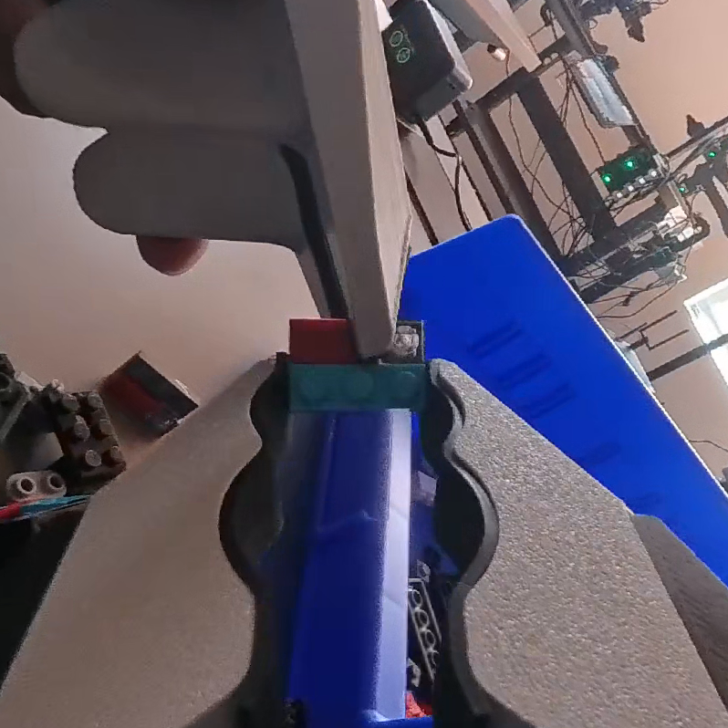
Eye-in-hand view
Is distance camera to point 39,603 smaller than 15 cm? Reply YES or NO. YES.
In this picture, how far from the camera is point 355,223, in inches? About 4.9 in from the camera.
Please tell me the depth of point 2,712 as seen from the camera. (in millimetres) It's about 66 mm away.
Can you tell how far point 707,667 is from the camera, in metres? Roughly 0.073 m from the viewpoint.
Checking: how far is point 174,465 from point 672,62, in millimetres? My estimate is 4189 mm.
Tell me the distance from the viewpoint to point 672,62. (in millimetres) Maybe 3727 mm.
